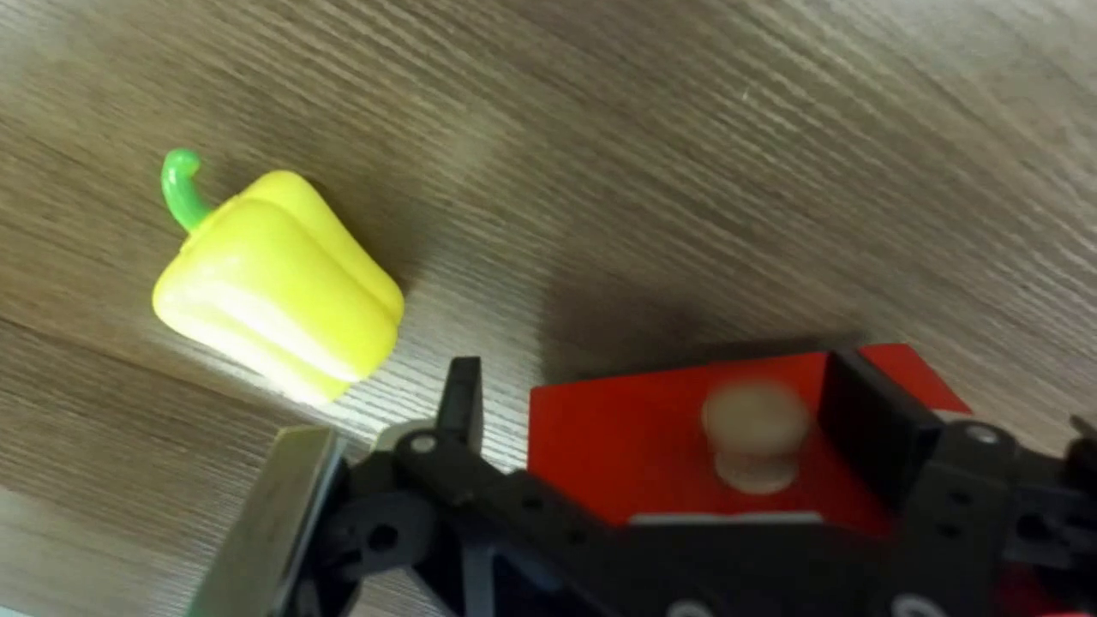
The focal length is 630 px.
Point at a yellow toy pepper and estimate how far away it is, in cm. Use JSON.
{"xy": [283, 283], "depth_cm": 15.8}
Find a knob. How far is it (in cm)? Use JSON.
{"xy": [758, 433], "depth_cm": 15.4}
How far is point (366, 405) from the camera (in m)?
0.224
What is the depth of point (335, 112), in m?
0.177
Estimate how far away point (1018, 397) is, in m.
0.212
